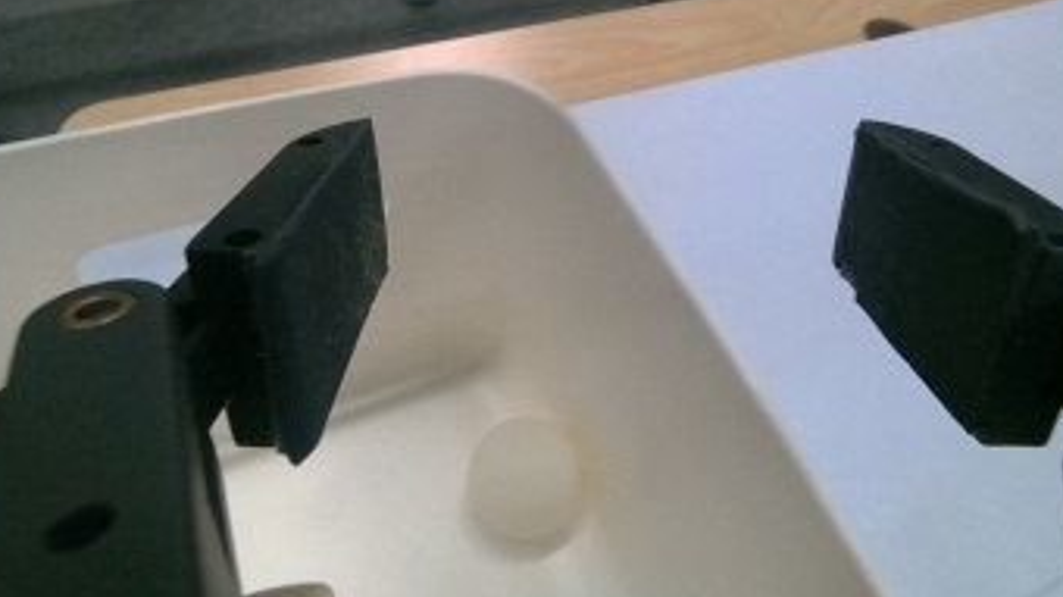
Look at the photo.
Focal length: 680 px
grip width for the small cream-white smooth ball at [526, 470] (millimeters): 42
